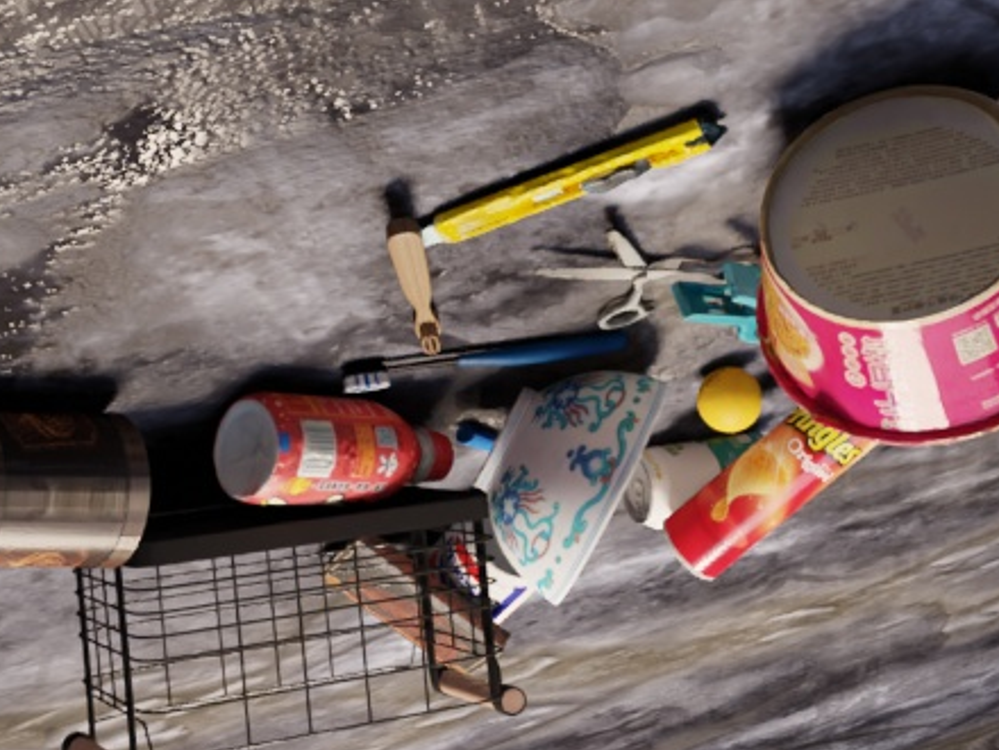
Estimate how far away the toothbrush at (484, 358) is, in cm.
115.0
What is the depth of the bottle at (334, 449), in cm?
114.7
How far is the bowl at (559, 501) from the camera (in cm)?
121.3
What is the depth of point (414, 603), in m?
1.368
